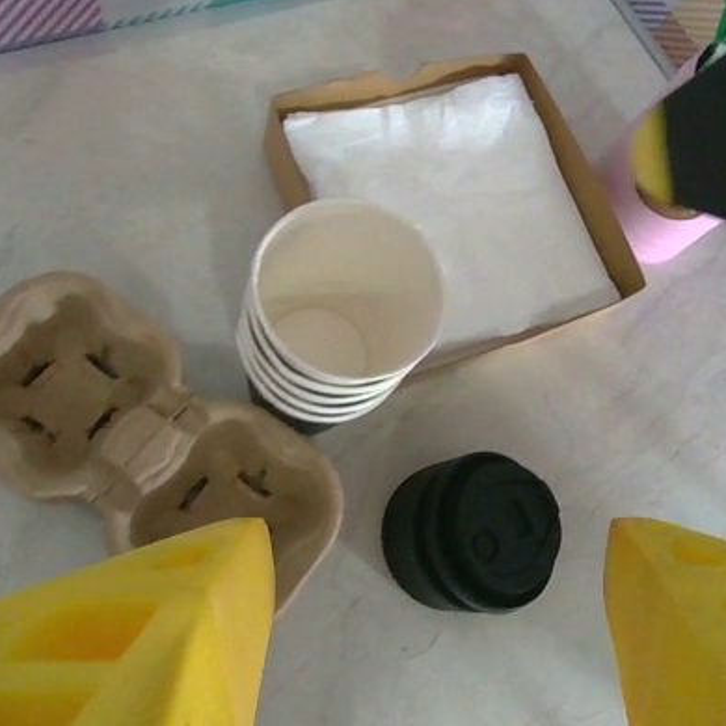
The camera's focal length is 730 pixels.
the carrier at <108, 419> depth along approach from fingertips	26 cm
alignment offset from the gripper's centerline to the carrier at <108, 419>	Left 18 cm; down 18 cm
